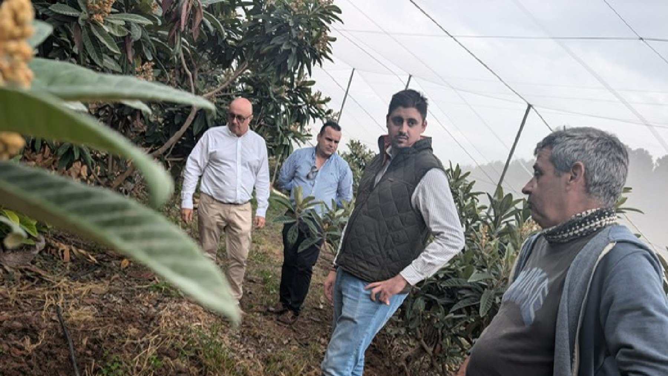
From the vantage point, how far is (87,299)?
10.1 feet

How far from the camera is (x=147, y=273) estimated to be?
12.0ft

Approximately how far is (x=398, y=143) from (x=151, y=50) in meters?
1.60

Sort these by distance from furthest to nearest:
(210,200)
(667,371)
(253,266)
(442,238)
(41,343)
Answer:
(253,266) → (210,200) → (41,343) → (442,238) → (667,371)

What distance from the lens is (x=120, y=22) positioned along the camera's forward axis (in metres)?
2.17

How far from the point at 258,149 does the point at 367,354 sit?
1636mm

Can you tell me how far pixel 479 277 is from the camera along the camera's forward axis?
2529mm

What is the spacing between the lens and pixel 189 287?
12.1 inches

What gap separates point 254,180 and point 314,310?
50.4 inches

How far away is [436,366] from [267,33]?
2.80 metres

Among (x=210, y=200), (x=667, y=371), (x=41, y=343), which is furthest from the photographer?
(x=210, y=200)

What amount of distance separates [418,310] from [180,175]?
2804 mm

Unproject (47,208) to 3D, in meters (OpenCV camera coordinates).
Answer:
(-0.18, 0.01, 0.33)

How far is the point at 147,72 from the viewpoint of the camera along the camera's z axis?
3107 millimetres

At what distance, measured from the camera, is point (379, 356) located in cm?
359

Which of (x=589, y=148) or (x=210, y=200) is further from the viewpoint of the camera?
(x=210, y=200)

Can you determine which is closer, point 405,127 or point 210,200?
point 405,127

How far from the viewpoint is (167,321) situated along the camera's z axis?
3.07 metres

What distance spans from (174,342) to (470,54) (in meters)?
7.85

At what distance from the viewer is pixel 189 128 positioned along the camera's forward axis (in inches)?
177

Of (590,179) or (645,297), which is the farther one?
(590,179)

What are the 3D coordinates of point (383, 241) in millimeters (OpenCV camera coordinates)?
(217, 233, 2246)

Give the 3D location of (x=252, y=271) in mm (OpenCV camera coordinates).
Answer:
(-749, 771, 4766)
